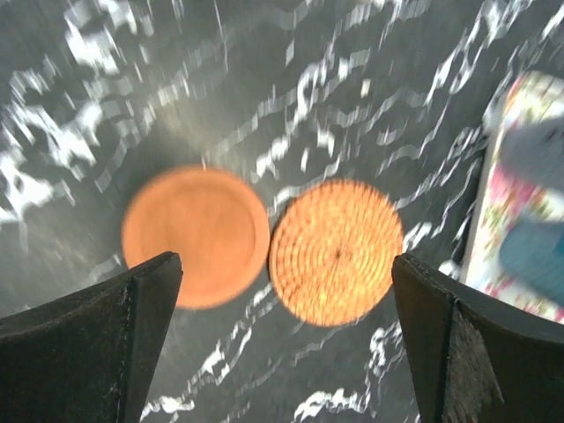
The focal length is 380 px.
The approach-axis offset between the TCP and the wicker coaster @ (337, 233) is 3.3 inches.
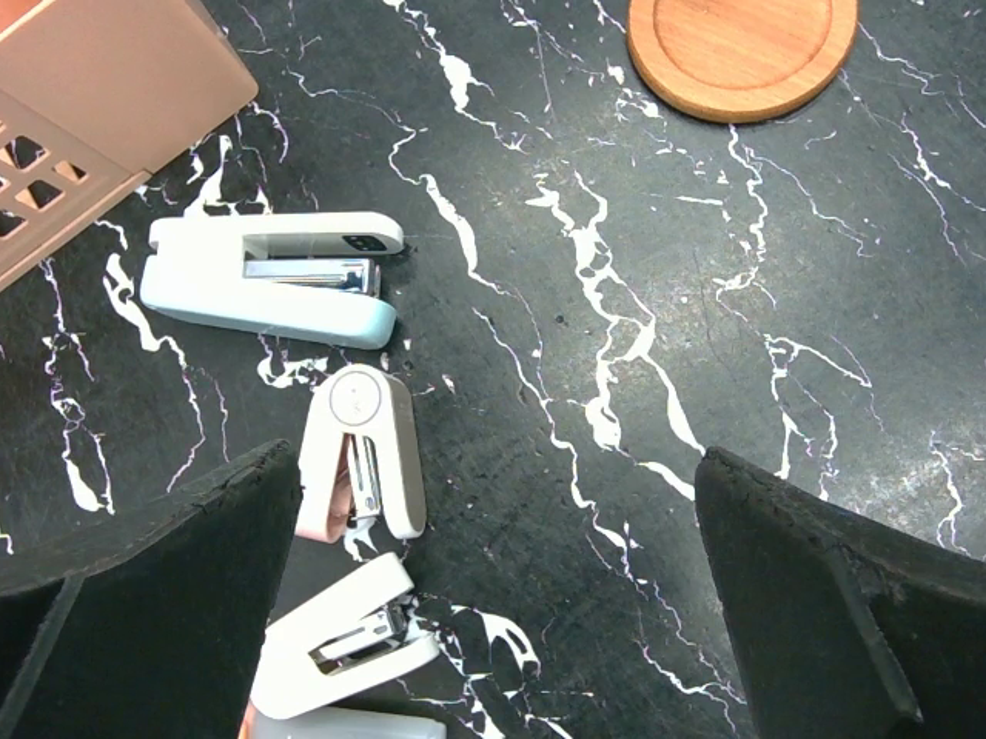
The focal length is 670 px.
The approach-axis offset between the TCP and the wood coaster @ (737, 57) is 7.3 inches.
